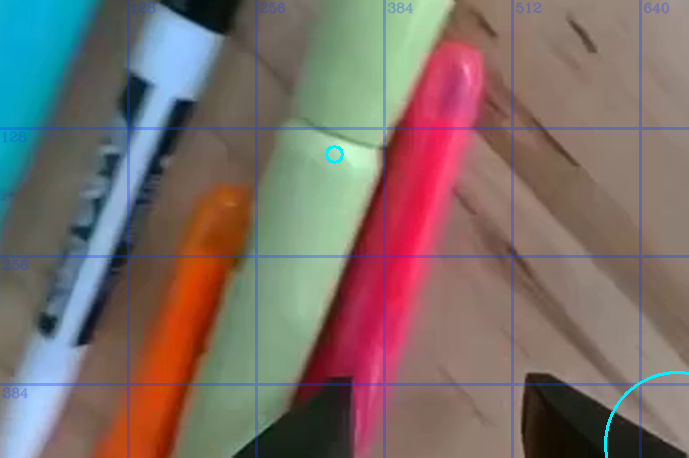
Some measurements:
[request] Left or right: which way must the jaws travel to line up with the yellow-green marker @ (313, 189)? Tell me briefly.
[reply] The yellow-green marker @ (313, 189) is positioned to the gripper's left.
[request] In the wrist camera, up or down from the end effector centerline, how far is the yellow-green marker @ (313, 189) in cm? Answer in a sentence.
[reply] Measured in the wrist cam image, the yellow-green marker @ (313, 189)'s vertical distance from the end effector's aim line is 3.5 cm up.
